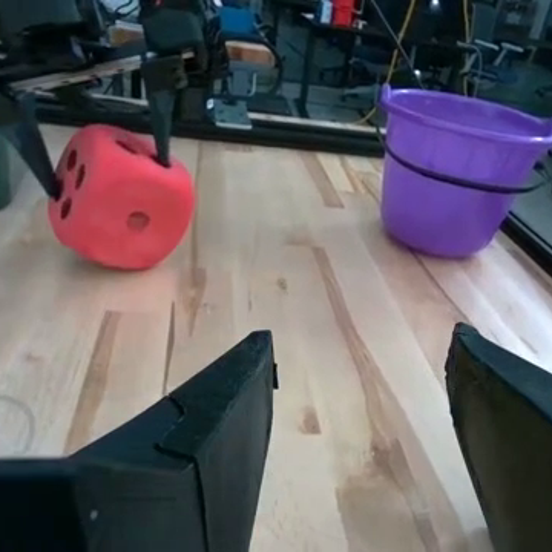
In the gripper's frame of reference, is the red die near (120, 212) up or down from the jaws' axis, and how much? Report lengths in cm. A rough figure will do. down by 3 cm
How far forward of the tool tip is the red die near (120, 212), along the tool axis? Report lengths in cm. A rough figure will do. around 25 cm
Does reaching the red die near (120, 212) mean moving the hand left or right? left
